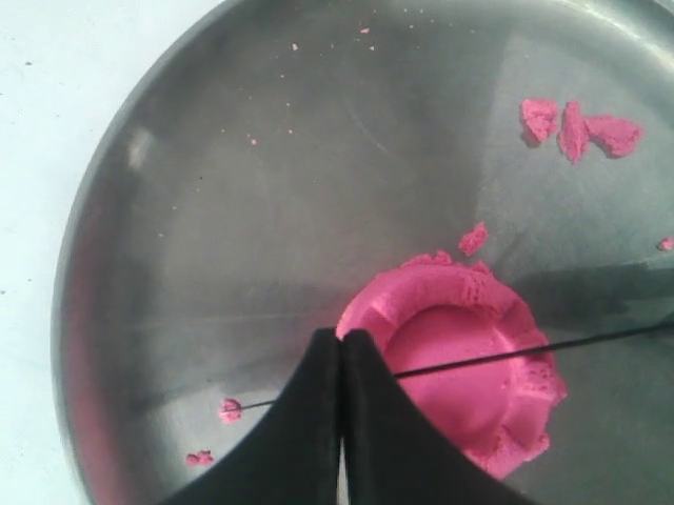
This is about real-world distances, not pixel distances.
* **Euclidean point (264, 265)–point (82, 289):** 2.2 inches
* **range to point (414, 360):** 6.0 inches
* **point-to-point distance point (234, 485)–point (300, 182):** 5.1 inches
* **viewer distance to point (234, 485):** 2.4 inches
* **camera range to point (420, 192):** 7.3 inches
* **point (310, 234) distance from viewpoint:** 7.1 inches
